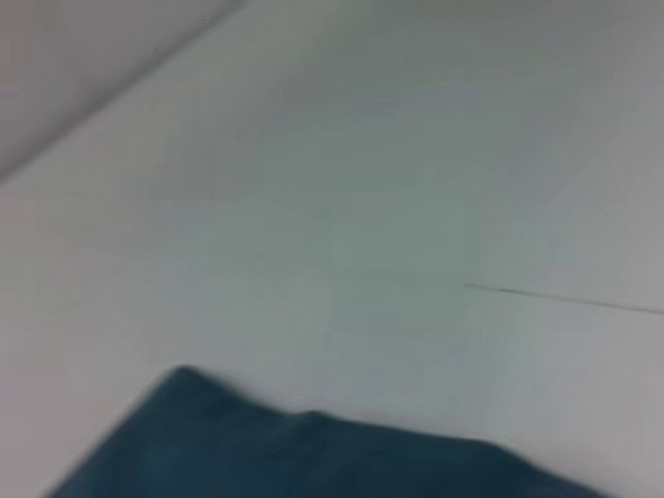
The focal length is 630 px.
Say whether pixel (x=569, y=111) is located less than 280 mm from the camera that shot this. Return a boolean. false
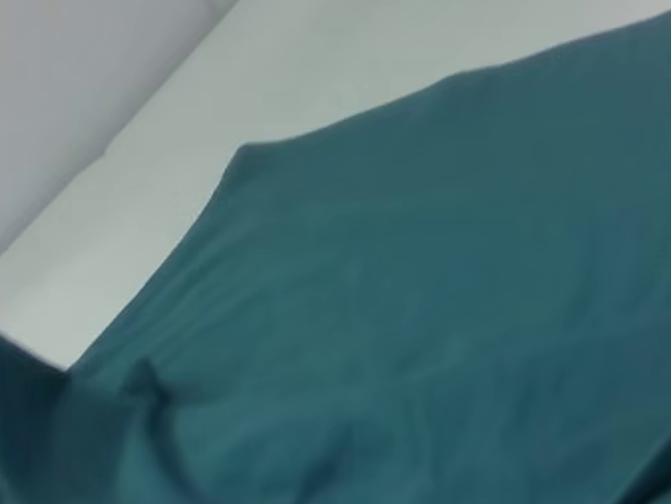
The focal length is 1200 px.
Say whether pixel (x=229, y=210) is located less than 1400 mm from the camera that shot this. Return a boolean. true
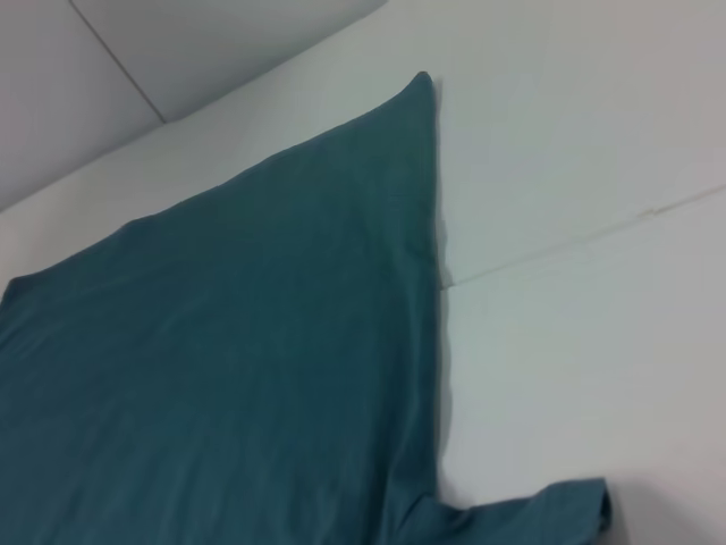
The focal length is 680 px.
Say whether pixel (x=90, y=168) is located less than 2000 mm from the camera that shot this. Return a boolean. true
